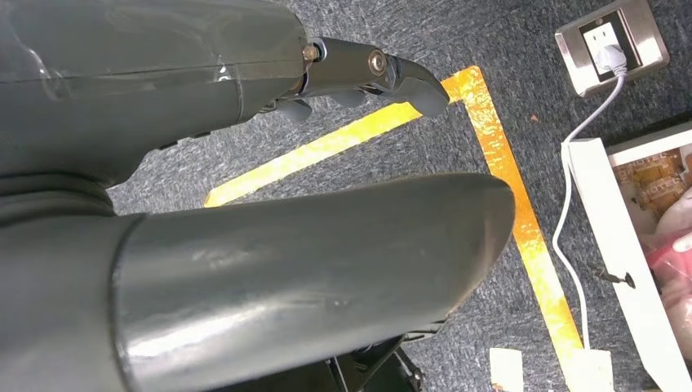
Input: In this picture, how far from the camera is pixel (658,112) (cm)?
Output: 56.9
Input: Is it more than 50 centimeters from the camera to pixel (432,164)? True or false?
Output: true
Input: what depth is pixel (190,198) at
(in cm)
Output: 100.7
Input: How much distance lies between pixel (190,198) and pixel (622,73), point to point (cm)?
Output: 101.5
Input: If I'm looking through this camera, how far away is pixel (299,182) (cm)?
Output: 86.1
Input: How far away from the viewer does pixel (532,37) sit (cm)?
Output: 63.1
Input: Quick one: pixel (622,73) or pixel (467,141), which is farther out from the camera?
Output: pixel (467,141)
